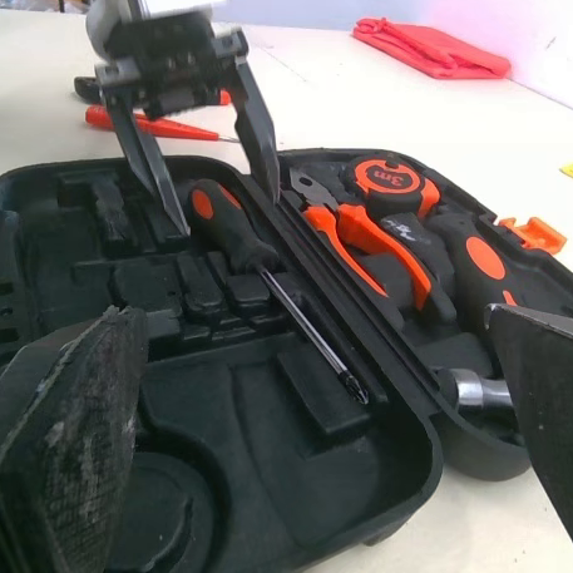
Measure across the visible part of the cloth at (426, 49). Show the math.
Physical size ~ 24.0 cm
Edges: (358, 21), (495, 78)
Apparent size = sqrt((495 - 358)**2 + (78 - 21)**2) = 148 px
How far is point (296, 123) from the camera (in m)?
0.481
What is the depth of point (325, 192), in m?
0.328
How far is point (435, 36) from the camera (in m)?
0.790
